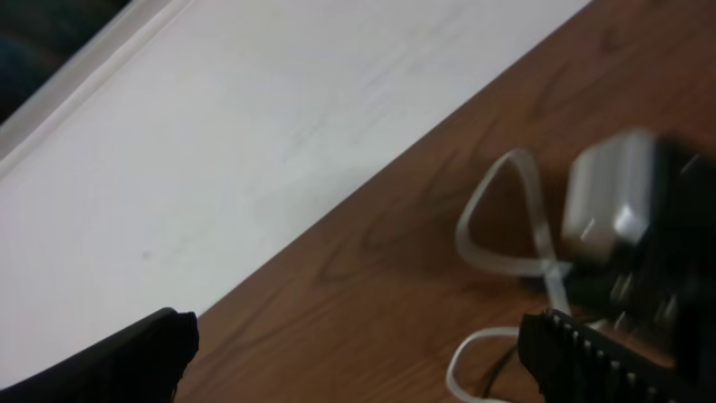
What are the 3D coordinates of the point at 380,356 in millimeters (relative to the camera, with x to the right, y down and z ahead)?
(25, 194, 454)

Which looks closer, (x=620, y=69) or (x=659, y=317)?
(x=659, y=317)

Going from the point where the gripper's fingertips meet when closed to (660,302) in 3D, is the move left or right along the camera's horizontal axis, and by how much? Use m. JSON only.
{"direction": "right", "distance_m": 0.126}

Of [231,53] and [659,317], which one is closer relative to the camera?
[659,317]

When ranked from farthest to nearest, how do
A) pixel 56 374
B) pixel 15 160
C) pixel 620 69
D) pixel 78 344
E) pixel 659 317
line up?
pixel 78 344, pixel 620 69, pixel 15 160, pixel 659 317, pixel 56 374

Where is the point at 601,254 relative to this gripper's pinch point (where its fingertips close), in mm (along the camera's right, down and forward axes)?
(91, -14, 39)

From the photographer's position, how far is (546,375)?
0.273ft

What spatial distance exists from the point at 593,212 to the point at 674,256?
0.027 m

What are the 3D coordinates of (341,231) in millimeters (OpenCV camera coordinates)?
(-31, 47, 586)

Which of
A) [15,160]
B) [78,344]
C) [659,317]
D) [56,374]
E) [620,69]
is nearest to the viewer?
[56,374]

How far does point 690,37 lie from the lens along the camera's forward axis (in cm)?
46.0

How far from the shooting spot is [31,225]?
433 mm

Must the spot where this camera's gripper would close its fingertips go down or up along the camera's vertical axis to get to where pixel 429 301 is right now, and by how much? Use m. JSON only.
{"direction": "down", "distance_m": 0.092}

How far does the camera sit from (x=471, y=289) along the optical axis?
44.0 centimetres

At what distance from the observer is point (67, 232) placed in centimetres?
45.6

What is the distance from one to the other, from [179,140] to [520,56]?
52.0 centimetres

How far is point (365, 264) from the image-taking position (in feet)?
1.747

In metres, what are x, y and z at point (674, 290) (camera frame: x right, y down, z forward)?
(0.114, 0.032, 0.131)

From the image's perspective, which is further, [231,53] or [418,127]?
[418,127]

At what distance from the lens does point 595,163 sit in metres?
0.143

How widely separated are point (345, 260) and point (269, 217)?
0.139 m

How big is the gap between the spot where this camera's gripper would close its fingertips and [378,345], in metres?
0.398

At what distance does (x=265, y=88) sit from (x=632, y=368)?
1.467 feet

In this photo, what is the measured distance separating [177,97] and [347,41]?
211 millimetres

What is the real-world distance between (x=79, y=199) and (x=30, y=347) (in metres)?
0.299

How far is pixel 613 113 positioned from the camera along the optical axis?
18.11 inches

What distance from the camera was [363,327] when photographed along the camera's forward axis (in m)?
0.486
